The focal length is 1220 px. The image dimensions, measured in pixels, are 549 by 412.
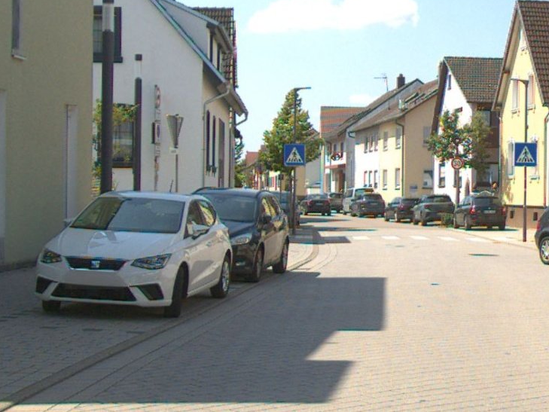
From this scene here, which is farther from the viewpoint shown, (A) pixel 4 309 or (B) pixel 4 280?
(B) pixel 4 280

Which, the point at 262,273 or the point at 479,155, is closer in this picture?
the point at 262,273

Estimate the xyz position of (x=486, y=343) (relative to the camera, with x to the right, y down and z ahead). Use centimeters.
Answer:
(219, 136, 1243)

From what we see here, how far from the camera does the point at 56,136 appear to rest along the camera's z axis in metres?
23.5

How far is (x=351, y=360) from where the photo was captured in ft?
36.4

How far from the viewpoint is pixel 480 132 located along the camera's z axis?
5750 centimetres

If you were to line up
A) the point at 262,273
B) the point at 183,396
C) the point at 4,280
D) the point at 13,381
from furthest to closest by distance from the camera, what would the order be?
the point at 262,273 > the point at 4,280 > the point at 13,381 > the point at 183,396

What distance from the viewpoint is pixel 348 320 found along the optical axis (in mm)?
14852

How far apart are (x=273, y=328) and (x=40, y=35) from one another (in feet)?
34.2

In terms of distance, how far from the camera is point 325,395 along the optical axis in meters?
9.30

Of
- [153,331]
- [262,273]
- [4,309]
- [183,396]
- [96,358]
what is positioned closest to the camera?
[183,396]

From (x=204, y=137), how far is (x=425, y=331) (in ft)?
81.6

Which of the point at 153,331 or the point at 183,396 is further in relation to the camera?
the point at 153,331

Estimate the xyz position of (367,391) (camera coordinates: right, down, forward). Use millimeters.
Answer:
(723, 1373, 9476)

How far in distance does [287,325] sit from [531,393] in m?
5.50

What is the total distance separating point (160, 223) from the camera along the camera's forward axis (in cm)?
1792

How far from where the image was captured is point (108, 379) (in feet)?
34.1

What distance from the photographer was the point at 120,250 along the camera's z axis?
49.1ft

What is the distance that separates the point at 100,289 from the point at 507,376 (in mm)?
6211

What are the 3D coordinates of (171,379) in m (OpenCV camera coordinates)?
(-0.85, 1.38, 10.43)

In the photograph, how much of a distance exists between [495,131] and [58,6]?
43722 millimetres

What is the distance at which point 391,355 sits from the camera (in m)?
11.4

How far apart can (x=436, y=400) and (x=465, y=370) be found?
1.57 metres
